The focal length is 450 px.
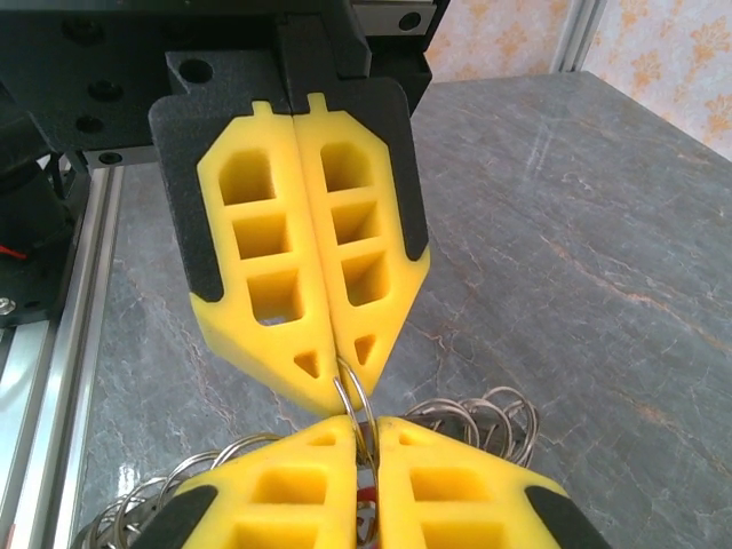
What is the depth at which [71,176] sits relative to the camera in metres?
0.447

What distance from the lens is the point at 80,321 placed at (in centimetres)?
33.7

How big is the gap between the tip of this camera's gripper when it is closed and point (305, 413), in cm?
21.2

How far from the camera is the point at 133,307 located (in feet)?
1.146

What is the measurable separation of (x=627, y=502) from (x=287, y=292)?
0.885 feet

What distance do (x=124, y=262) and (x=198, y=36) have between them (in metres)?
0.346

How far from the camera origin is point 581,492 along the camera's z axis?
0.868ft

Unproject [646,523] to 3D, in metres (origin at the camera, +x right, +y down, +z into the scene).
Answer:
(0.159, 0.145, 0.254)

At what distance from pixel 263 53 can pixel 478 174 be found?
0.440 metres

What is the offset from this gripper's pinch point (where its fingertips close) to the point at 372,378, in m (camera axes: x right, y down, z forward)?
(0.000, -0.012, 0.005)

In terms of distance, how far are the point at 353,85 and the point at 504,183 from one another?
16.92 inches

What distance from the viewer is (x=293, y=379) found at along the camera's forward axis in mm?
90

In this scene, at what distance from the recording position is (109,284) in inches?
14.35

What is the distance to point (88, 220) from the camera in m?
0.415

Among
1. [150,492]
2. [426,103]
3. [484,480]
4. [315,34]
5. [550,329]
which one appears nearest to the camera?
[484,480]

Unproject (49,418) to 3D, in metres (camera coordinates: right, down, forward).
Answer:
(-0.206, 0.095, 0.284)

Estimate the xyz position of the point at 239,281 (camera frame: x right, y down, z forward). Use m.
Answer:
(-0.025, 0.002, 0.086)

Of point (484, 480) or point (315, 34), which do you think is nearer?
point (484, 480)

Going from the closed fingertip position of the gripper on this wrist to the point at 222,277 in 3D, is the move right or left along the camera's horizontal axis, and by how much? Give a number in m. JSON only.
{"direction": "left", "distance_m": 0.029}

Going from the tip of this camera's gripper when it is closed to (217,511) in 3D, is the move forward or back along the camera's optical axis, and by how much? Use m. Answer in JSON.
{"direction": "back", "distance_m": 0.035}

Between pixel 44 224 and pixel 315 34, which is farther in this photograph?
pixel 44 224

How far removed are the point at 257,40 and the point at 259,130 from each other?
23 millimetres

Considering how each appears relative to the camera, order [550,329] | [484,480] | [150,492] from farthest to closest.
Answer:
1. [550,329]
2. [150,492]
3. [484,480]

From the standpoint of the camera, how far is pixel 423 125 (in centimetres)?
58.3

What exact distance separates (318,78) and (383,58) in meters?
0.047

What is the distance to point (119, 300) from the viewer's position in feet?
1.160

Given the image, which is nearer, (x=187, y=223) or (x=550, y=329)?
(x=187, y=223)
